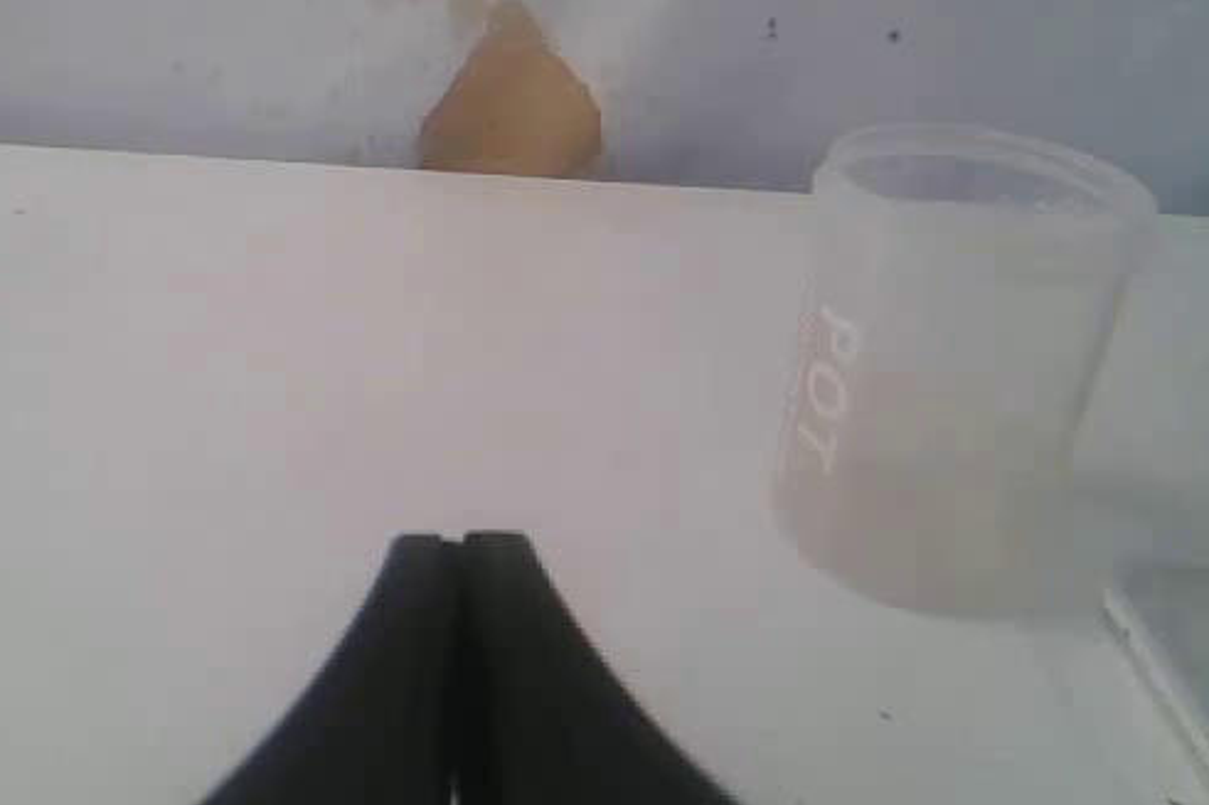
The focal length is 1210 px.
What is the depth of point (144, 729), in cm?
33.1
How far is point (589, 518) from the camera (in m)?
0.415
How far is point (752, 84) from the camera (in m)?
0.683
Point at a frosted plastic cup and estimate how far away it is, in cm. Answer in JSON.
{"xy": [976, 252], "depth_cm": 34.4}
